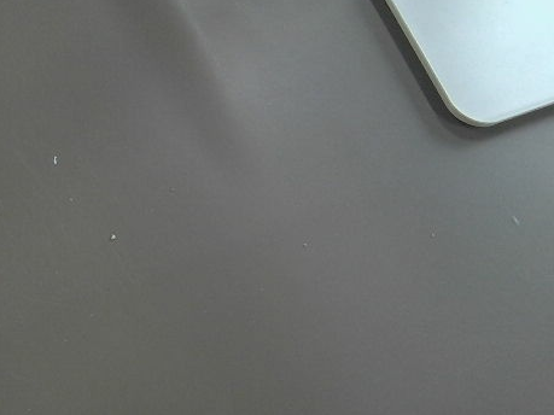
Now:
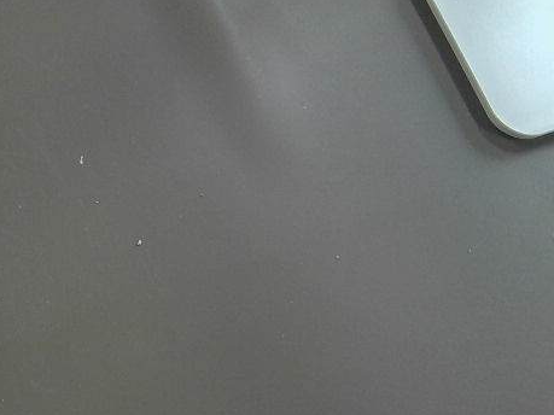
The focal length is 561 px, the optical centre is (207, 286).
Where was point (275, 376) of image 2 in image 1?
[248, 360]
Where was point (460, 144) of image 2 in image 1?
[420, 133]
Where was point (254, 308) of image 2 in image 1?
[225, 295]
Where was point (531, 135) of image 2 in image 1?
[488, 123]
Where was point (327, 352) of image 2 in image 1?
[298, 336]
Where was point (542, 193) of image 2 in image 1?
[501, 178]
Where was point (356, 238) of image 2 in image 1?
[323, 226]
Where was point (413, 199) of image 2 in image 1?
[376, 187]
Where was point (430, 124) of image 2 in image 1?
[391, 116]
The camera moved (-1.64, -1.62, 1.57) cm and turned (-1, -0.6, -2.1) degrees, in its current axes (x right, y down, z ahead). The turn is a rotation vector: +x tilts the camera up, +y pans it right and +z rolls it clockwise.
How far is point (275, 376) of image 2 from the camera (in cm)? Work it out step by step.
Same point in image 1: (248, 360)
Lens distortion: small
Corrected for the turn = (248, 360) rotated by (1, 0.6, 2.1) degrees = (251, 352)
Disparity in x = 251 − 275 = -24 px
Pixels from centre = 251 − 207 = 44 px
Depth = (focal length × move right − pixels from centre × move ahead) ÷ disparity = (561 × (-1.64) − 44 × 1.57) ÷ (-24) = (-920.04 − 69.08) ÷ (-24) = -989.12 ÷ (-24) = 41.2 cm
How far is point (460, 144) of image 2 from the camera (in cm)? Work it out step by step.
Same point in image 1: (420, 133)
Lens distortion: small
Corrected for the turn = (420, 133) rotated by (1, 0.6, 2.1) degrees = (433, 130)
Disparity in x = 433 − 460 = -27 px
Pixels from centre = 433 − 207 = 226 px
Depth = (focal length × move right − pixels from centre × move ahead) ÷ disparity = (561 × (-1.64) − 226 × 1.57) ÷ (-27) = (-920.04 − 354.82) ÷ (-27) = -1274.86 ÷ (-27) = 47.2 cm
